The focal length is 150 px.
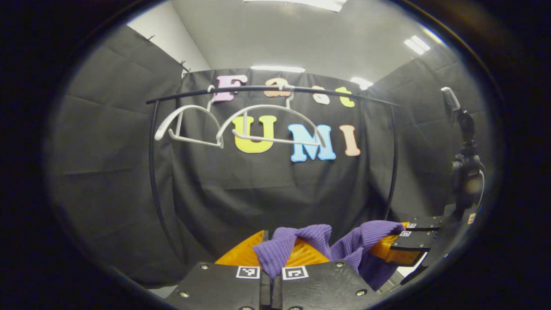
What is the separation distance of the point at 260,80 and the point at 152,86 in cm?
92.5

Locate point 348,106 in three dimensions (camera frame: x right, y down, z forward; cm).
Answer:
(71.2, -52.4, 124.3)

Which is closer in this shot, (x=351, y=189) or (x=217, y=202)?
(x=217, y=202)

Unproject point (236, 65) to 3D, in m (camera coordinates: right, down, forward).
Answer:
(-0.787, -2.126, 2.476)

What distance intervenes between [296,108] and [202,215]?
3.760 ft

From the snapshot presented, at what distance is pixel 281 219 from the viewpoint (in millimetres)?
881

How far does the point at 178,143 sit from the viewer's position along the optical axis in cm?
88.8

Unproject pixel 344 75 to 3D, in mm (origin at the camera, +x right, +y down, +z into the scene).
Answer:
(1658, -2108, 2764)

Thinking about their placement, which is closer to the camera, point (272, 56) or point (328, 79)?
point (328, 79)

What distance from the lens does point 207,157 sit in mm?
912

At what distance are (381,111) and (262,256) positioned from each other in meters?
1.422

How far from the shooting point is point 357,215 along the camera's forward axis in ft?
3.317

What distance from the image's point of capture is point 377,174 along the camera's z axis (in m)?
0.960

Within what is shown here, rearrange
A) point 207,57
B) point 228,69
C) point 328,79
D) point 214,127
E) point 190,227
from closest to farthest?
point 190,227
point 214,127
point 228,69
point 328,79
point 207,57

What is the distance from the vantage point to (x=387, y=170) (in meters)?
0.875

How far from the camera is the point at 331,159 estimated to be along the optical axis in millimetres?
1052

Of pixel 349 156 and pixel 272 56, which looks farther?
pixel 272 56

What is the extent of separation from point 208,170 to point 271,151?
1.466 feet

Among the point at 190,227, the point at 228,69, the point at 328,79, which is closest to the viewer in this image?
the point at 190,227

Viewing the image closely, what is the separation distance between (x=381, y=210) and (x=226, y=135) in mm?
1391

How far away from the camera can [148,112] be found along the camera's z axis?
2.241 feet

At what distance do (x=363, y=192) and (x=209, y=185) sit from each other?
3.869ft

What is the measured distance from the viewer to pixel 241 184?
2.959ft
